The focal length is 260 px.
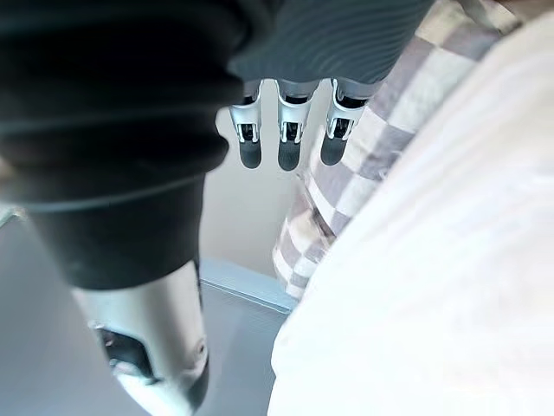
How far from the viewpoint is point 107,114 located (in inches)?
1.91

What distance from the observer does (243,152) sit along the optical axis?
0.570 feet

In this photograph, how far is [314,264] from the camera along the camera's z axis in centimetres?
107.7

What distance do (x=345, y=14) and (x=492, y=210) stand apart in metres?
0.290

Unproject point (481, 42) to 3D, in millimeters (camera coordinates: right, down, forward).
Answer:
(263, -218, 319)

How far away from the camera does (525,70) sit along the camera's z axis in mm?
262

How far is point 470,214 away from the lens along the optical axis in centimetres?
29.4

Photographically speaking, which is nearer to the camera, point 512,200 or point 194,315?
point 194,315

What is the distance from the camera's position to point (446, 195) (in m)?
0.337

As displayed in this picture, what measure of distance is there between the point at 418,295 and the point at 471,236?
10.3 cm

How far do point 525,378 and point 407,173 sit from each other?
0.303 m

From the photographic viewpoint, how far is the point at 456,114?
0.351 m

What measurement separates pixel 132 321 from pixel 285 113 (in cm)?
12.9

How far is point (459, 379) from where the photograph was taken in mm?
263

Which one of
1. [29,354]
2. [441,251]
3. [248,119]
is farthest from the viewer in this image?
[29,354]

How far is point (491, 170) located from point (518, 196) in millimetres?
48

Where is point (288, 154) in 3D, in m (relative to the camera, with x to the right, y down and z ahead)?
(0.013, -0.044, 0.179)

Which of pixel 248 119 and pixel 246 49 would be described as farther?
pixel 248 119

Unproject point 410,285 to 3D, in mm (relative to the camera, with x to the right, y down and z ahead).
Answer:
(197, 94, 366)

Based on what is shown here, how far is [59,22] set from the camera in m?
0.042

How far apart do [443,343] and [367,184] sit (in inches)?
14.40

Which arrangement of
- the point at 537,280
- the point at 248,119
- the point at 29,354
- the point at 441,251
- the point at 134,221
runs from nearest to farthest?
1. the point at 134,221
2. the point at 248,119
3. the point at 537,280
4. the point at 441,251
5. the point at 29,354

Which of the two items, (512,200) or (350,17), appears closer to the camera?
(350,17)
